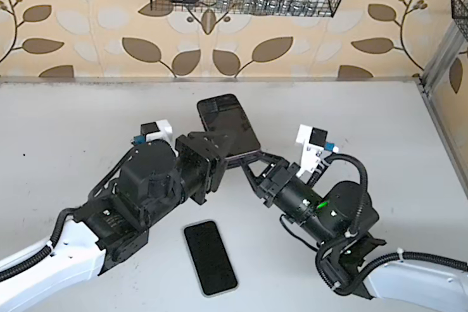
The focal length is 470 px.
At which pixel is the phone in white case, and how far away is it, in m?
(211, 261), 0.903 m
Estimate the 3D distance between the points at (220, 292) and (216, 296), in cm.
1.0
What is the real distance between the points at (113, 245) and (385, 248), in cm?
37.3
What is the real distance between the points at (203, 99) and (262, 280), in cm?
36.7
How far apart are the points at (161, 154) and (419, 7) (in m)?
0.831
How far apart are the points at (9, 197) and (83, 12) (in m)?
0.455
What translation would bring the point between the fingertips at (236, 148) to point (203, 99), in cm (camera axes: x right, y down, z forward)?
-5.1, -8.5, 5.7
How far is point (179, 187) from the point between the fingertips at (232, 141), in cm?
14.5
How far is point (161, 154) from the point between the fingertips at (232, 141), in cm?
19.7
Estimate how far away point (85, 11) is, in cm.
109.5
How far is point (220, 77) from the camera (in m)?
1.263
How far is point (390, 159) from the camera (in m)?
1.072
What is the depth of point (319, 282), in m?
0.670
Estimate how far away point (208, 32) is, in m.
1.151
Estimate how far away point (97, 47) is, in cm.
118.7
